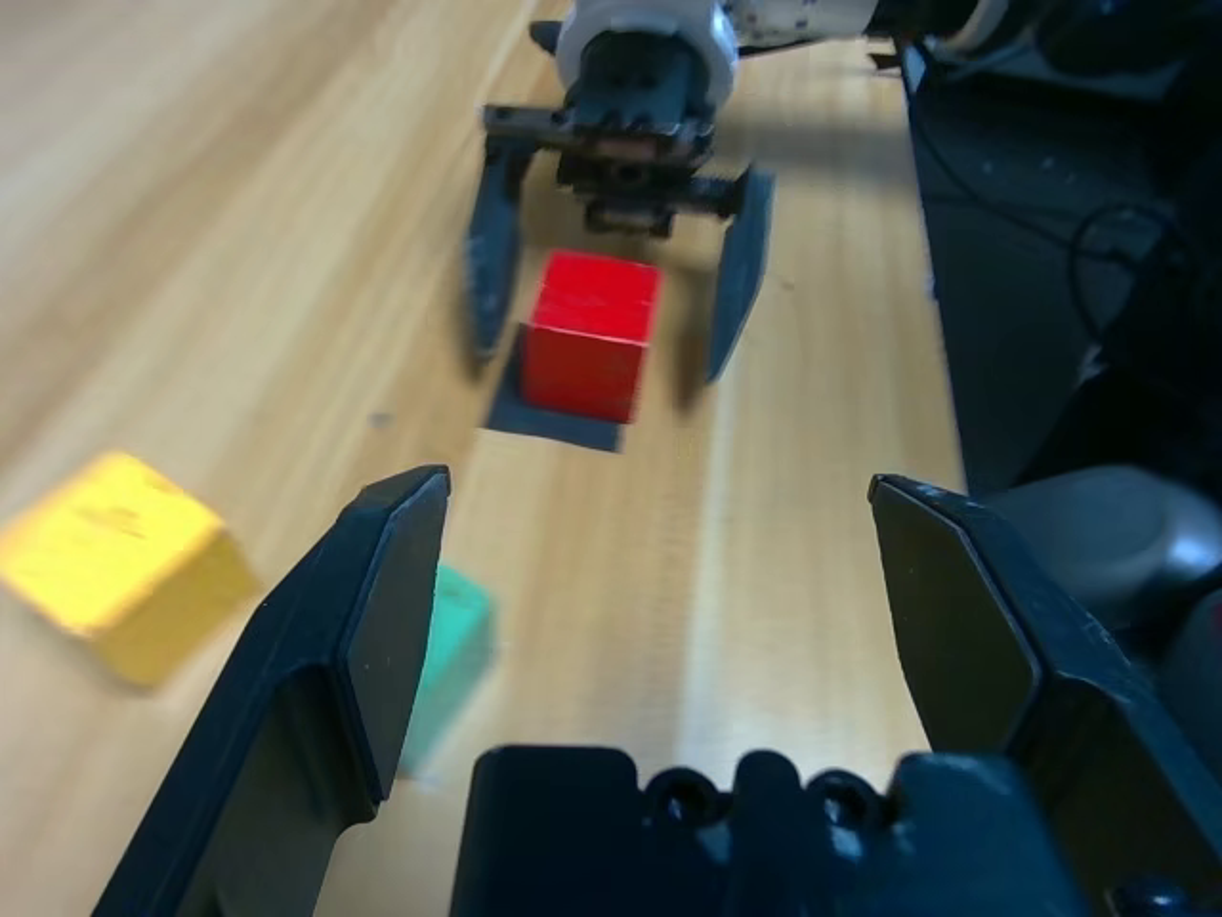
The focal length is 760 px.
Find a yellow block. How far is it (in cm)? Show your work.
Pixel: (134, 568)
Edge pixels: (54, 492), (199, 641)
Size in pixels = sqrt((199 - 54)^2 + (641 - 492)^2) = 208 px
Actual size: about 5.2 cm
Depth = focal length * actual size / size in pixels = 760 * 5.2 / 208 = 19.0 cm
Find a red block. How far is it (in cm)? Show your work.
Pixel: (587, 329)
Edge pixels: (572, 411), (603, 257)
Size in pixels = sqrt((603 - 572)^2 + (411 - 257)^2) = 157 px
Actual size: about 5.4 cm
Depth = focal length * actual size / size in pixels = 760 * 5.4 / 157 = 26.1 cm
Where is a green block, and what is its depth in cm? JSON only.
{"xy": [461, 631], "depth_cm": 17.7}
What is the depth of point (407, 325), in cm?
29.0
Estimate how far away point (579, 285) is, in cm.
25.5
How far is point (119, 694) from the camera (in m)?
0.196
